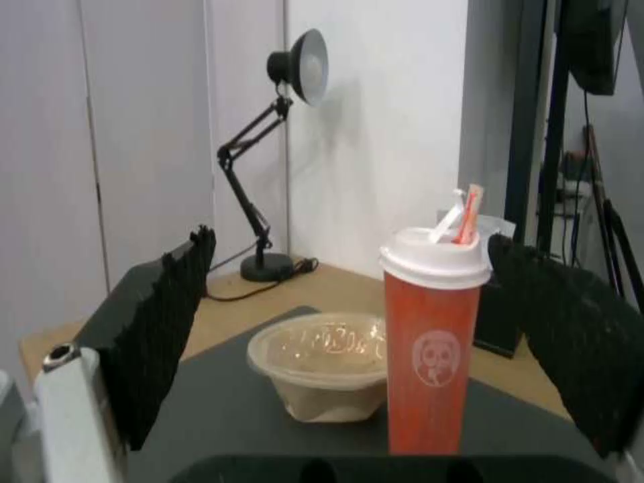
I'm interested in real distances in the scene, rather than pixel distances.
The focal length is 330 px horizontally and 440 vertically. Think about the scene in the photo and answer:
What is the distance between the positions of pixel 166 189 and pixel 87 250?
0.911 feet

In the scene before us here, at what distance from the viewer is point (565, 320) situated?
3.36 inches

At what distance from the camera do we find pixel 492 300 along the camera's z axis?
532 mm

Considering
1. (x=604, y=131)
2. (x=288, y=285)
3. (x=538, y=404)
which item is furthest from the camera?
(x=604, y=131)

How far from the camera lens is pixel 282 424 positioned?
0.404m

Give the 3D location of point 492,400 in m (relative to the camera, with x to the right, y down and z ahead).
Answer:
(0.227, 0.162, 0.435)

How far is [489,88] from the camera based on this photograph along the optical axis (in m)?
0.764

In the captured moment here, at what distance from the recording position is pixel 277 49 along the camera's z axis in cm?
101.4

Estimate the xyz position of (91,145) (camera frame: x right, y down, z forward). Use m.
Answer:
(-0.683, -0.207, 0.949)

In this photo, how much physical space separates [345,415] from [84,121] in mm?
992

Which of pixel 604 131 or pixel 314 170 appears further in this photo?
pixel 604 131

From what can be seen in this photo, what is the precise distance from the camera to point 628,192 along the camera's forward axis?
201.5 cm

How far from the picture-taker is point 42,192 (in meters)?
0.873

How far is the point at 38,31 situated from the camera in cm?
83.8

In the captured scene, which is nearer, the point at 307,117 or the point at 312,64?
the point at 312,64

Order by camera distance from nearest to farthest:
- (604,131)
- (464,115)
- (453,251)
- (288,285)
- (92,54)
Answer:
(453,251)
(464,115)
(288,285)
(92,54)
(604,131)

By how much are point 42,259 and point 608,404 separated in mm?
1169

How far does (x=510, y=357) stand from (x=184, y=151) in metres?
1.108

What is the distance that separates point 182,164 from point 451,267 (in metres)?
1.132

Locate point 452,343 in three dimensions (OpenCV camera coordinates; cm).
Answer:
(10.1, 6.1, 25.5)

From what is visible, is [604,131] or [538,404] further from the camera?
[604,131]

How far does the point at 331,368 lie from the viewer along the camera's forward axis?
17.34 inches

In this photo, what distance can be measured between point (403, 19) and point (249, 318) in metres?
0.607
